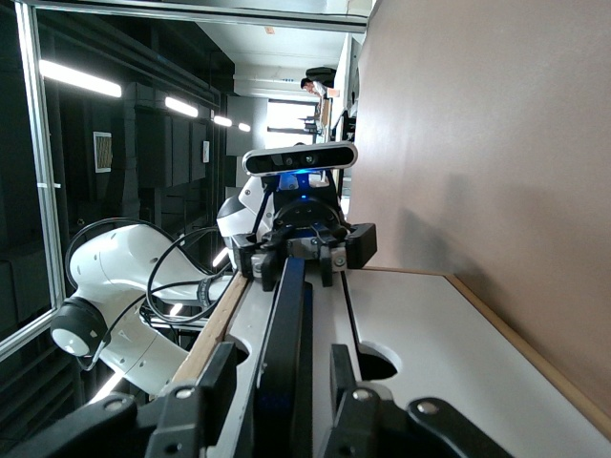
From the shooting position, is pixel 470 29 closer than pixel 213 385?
No

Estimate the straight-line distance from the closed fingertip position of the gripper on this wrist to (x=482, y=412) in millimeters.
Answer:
95

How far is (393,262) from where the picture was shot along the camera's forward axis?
62.1 cm

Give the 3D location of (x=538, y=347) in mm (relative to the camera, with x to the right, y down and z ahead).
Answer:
(143, 73, 227)

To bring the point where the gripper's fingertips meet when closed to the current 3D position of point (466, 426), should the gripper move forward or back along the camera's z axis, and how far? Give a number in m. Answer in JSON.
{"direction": "back", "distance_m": 0.064}

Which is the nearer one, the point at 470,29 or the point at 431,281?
the point at 431,281

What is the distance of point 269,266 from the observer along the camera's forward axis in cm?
28.2

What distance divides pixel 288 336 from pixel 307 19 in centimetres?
128.9

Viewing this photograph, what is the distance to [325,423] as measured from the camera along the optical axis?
0.15 metres

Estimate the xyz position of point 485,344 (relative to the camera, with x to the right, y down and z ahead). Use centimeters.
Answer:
(11.1, 7.2, 23.0)

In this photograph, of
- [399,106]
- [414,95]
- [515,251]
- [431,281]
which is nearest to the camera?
[515,251]

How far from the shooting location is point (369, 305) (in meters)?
0.28

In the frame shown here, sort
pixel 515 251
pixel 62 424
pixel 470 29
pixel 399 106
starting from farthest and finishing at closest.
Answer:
pixel 399 106 → pixel 470 29 → pixel 515 251 → pixel 62 424

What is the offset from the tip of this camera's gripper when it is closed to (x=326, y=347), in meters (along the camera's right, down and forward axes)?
(0.021, 0.007, 0.045)

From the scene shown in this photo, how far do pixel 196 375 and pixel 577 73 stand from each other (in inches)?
10.41

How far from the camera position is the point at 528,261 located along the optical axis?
24.4cm

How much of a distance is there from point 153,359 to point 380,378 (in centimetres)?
62.1

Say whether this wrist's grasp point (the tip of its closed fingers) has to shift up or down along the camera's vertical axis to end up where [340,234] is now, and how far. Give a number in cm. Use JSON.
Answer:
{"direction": "up", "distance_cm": 5.7}

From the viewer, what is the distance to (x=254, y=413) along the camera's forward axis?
124mm

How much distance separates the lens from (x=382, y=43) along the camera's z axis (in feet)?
2.90

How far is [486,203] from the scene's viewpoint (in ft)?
1.01

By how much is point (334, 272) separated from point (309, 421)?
19.5 centimetres

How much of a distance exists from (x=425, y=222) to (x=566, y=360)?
11.04 inches

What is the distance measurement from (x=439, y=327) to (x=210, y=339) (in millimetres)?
149

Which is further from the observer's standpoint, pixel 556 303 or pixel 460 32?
pixel 460 32

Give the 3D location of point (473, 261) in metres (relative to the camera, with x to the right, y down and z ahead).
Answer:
(0.146, 0.028, 0.327)

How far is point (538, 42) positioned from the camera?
248mm
